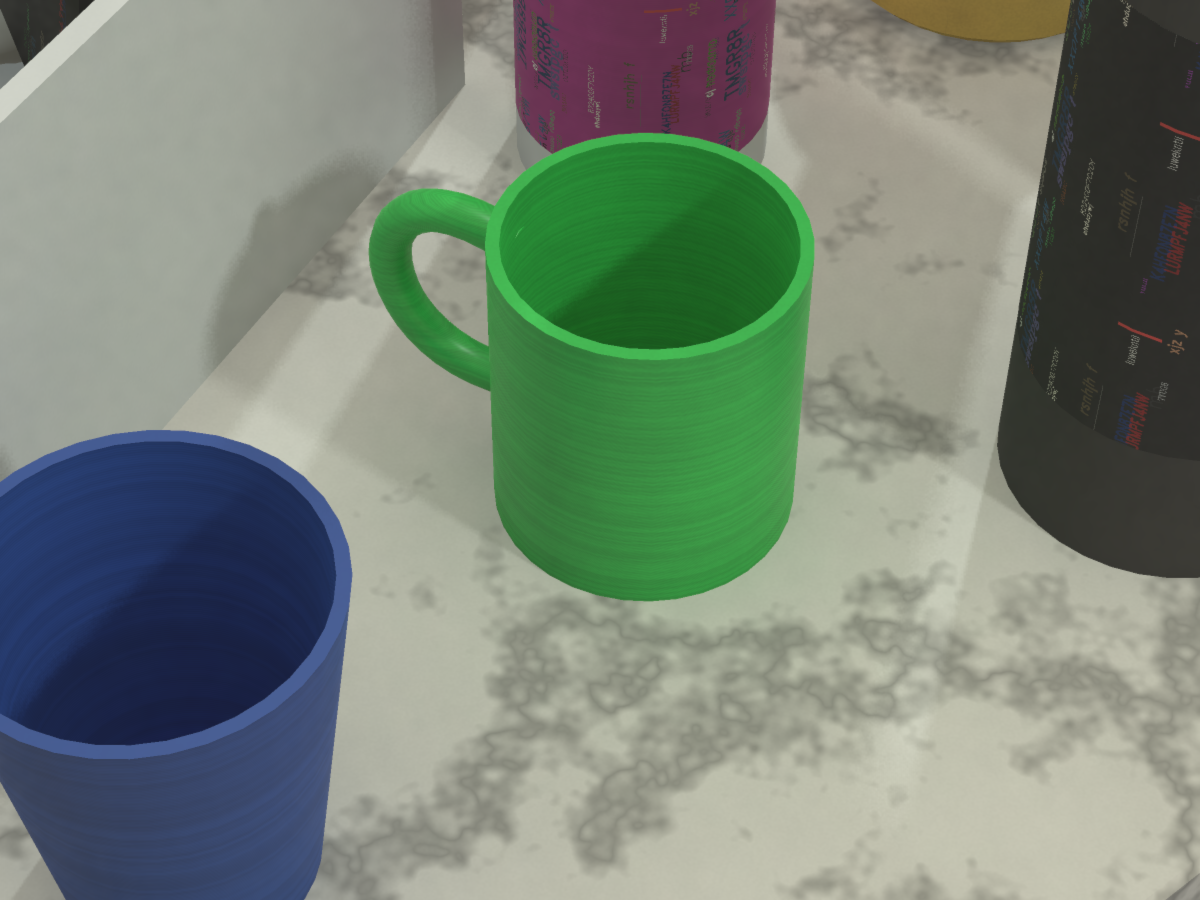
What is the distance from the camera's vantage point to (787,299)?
21.80 inches

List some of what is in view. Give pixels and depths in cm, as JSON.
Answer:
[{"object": "cup", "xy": [166, 646], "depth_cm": 54.9}]

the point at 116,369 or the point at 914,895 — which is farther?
the point at 116,369

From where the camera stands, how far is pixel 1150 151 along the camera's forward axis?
1.711ft

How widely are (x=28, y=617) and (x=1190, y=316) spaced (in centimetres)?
24.3

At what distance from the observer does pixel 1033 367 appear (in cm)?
59.1

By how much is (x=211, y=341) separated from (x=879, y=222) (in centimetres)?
17.5

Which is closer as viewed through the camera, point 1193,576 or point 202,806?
point 202,806

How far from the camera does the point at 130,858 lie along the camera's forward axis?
496mm

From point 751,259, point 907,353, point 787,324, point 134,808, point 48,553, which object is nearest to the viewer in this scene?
point 134,808

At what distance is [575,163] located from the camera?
58.6cm

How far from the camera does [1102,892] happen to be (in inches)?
21.58

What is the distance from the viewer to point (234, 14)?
1.951ft

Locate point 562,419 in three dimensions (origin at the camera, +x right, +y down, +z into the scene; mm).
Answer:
(-8, -6, 563)

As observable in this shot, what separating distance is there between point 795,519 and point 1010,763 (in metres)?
0.081

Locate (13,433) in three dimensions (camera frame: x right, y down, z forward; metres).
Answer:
(-0.127, -0.004, 0.574)

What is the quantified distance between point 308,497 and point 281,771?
5.2 centimetres

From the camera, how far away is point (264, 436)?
633 millimetres
